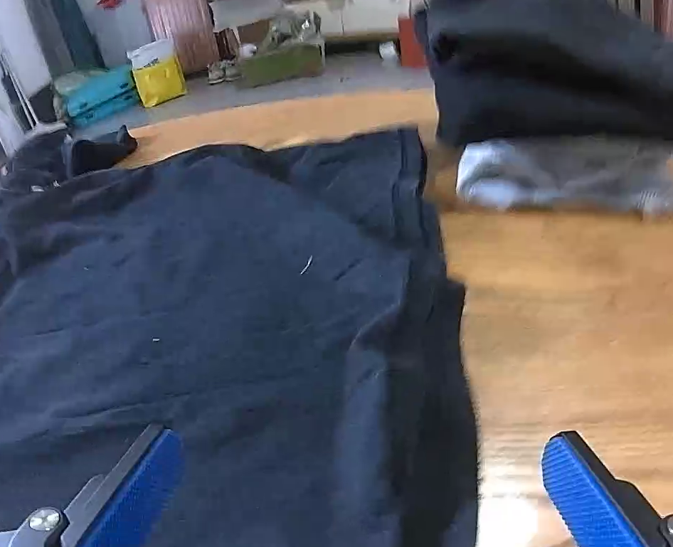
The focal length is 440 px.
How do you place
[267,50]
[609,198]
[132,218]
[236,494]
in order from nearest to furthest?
[236,494]
[609,198]
[132,218]
[267,50]

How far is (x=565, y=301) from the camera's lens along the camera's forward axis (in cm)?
25.8

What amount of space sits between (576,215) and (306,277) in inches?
9.02

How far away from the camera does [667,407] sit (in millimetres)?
186

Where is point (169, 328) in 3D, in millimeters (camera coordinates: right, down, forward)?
(-114, 36, 280)

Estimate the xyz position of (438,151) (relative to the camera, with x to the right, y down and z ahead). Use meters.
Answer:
(0.104, -0.126, 0.431)

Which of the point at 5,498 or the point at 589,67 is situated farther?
the point at 589,67

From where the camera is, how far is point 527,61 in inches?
11.16

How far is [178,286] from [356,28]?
221.1cm

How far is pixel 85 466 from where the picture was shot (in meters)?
0.21

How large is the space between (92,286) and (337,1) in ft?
7.20

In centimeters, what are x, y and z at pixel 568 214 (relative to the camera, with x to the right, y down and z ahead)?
(19.3, -5.2, 32.6)

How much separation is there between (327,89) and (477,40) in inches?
65.95

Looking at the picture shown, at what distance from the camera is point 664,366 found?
0.21m

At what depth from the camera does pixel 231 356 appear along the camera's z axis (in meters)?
0.26

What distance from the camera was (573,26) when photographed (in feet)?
0.92

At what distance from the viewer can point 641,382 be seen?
20.2 cm

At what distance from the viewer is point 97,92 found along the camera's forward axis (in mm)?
2156

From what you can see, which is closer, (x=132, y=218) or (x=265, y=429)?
(x=265, y=429)

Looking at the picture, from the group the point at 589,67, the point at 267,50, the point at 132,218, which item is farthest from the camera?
the point at 267,50

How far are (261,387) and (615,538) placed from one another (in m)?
0.20

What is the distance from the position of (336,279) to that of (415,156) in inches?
7.06

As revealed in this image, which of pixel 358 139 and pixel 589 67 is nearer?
pixel 589 67
